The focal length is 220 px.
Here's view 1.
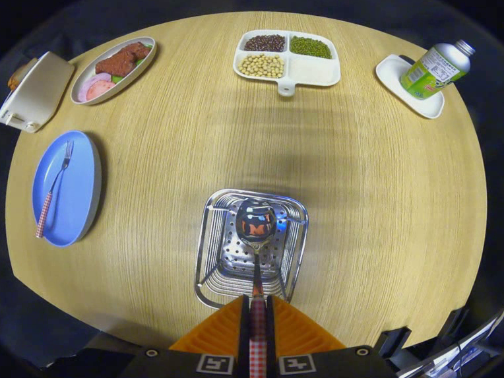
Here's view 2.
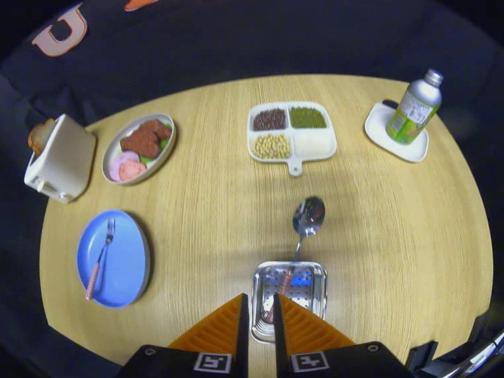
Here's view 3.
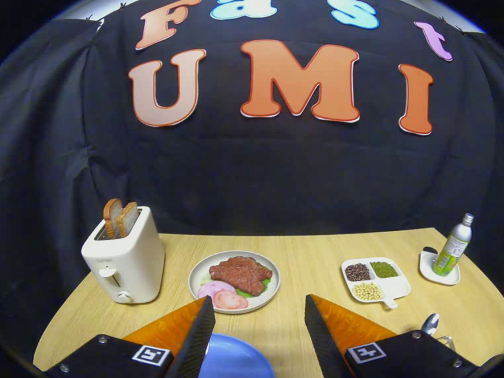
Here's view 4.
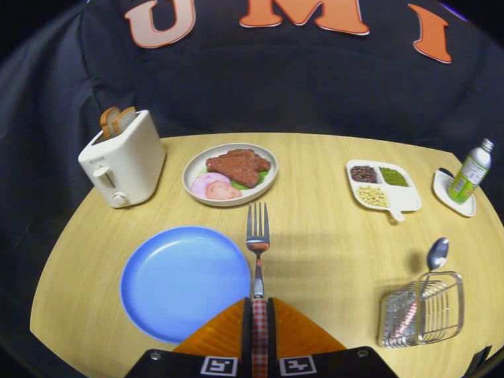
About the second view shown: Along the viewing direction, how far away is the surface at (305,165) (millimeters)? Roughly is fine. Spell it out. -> Three hundred fifty-five millimetres
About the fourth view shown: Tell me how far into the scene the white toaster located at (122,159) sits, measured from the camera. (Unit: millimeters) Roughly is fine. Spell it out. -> Three hundred forty-five millimetres
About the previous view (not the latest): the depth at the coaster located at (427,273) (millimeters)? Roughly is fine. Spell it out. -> Three hundred seventy millimetres
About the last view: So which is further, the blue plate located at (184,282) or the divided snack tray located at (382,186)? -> The divided snack tray
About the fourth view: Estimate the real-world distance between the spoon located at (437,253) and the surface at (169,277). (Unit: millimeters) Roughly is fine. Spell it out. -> Three hundred eighty-four millimetres
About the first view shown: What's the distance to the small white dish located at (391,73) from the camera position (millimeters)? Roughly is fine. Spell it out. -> Two hundred fifty-eight millimetres
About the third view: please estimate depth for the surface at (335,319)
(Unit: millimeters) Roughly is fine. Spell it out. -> Ninety millimetres
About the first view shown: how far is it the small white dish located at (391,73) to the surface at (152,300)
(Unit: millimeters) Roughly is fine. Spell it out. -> Five hundred fifty-nine millimetres
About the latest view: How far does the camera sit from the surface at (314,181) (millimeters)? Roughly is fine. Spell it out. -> Four hundred thirty-nine millimetres
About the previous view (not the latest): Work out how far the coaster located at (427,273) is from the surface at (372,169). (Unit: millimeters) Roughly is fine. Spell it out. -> Four hundred nine millimetres
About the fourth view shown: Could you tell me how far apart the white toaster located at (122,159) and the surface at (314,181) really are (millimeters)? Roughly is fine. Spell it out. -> Three hundred eighty-one millimetres
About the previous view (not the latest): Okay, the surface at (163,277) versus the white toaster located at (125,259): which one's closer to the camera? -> The white toaster located at (125,259)
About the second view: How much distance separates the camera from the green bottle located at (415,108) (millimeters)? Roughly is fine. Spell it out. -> Two hundred thirty-eight millimetres
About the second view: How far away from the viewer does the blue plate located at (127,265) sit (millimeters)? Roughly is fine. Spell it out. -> Three hundred twenty millimetres
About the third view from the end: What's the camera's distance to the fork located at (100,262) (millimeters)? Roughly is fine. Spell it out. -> Three hundred thirty millimetres
